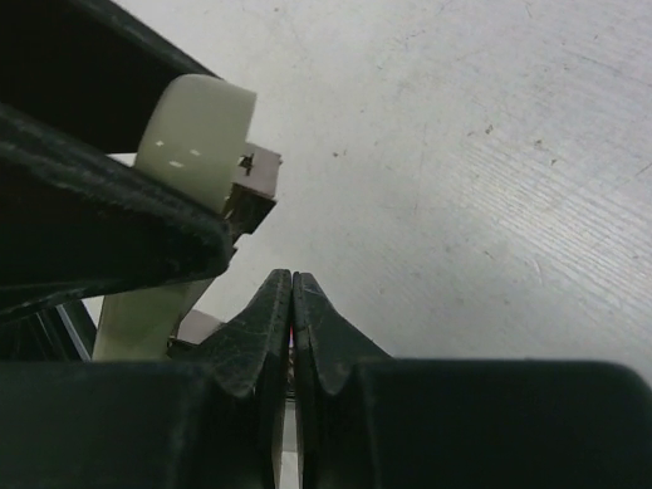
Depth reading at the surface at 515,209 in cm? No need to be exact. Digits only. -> 23
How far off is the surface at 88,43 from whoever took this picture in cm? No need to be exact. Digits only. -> 9
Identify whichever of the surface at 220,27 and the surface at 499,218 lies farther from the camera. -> surface at 220,27
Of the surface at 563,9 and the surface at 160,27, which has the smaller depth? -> surface at 563,9
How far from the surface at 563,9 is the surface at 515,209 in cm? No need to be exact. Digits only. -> 10
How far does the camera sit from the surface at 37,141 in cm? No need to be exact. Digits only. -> 6
